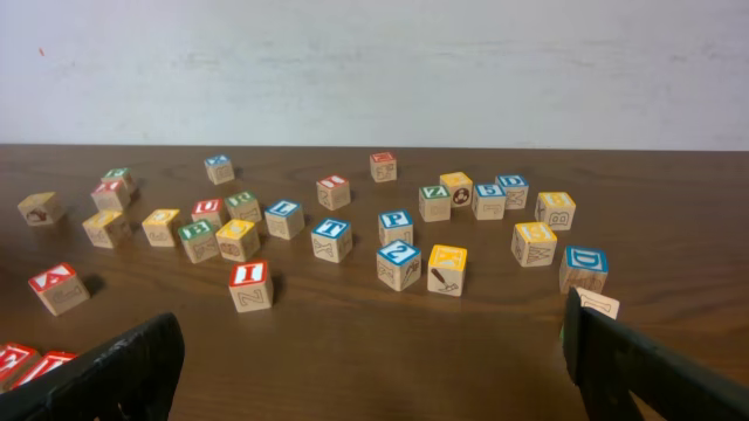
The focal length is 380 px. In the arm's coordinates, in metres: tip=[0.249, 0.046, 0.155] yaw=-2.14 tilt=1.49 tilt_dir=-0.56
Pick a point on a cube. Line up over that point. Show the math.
Cube: at (399, 256)
Where the gripper would land: below the picture
Error right in the picture: about 0.014 m
Error up in the picture: about 0.205 m
Picture right, in the arm's axes = (cos(yaw), sin(yaw)) = (cos(-2.14), sin(-2.14)) = (-0.539, -0.842)
Picture up, in the arm's axes = (-sin(yaw), cos(yaw)) = (0.842, -0.539)
Move = error right * picture right + error up * picture up = 0.014 * (-0.539, -0.842) + 0.205 * (0.842, -0.539) = (0.165, -0.122) m
New position = tip + move = (0.249, 0.046) + (0.165, -0.122) = (0.414, -0.076) m
Distance to move = sqrt(0.165^2 + (-0.122)^2) = 0.205 m
Lined up to begin with (within 0.02 m)? 0.205 >= 0.02, so no
